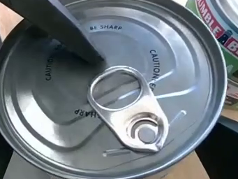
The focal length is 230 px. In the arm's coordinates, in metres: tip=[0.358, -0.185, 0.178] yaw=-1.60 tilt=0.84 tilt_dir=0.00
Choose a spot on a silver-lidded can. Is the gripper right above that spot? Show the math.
Silver-lidded can: pixel (104, 96)
Where the gripper would land: (108, 120)
Offset right in the image ≈ -0.002 m
Offset up in the image ≈ 0.003 m
Image right, in the arm's axes = (cos(yaw), sin(yaw)) = (cos(-1.60), sin(-1.60)) = (-0.029, -1.000)
Image up, in the arm's axes = (-sin(yaw), cos(yaw)) = (1.000, -0.029)
Move = offset right × image right + offset up × image up = -0.002 × (-0.029, -1.000) + 0.003 × (1.000, -0.029) = (0.003, 0.002) m
Target = tip + move = (0.358, -0.185) + (0.003, 0.002) = (0.361, -0.183) m
Length of the move = √(0.003² + 0.002²) = 0.004 m
Lined up (within 0.02 m)? 0.004 < 0.02, so yes
